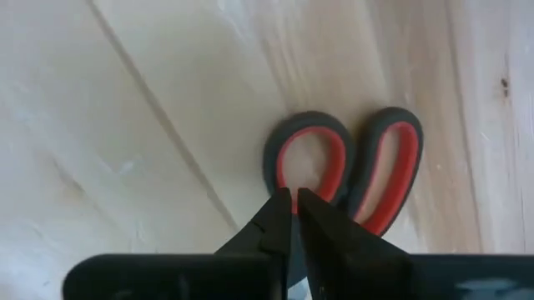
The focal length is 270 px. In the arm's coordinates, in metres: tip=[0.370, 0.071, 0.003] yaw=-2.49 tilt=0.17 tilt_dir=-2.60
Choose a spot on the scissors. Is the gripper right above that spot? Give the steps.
Scissors: at (342, 190)
Spot straight below the gripper: (288, 184)
Offset right in the picture ≈ 0.024 m
Offset up in the picture ≈ -0.003 m
Picture right, in the arm's axes = (cos(yaw), sin(yaw)) = (cos(-2.49), sin(-2.49)) = (-0.795, -0.606)
Picture up, in the arm's axes = (-sin(yaw), cos(yaw)) = (0.606, -0.795)
Move = offset right × picture right + offset up × picture up = 0.024 × (-0.795, -0.606) + (-0.003) × (0.606, -0.795) = (-0.021, -0.012) m
Target = tip + move = (0.370, 0.071) + (-0.021, -0.012) = (0.349, 0.059) m
Distance to move = √((-0.021)² + (-0.012)²) = 0.024 m
Lined up (within 0.02 m)? 0.024 ≥ 0.02, so no
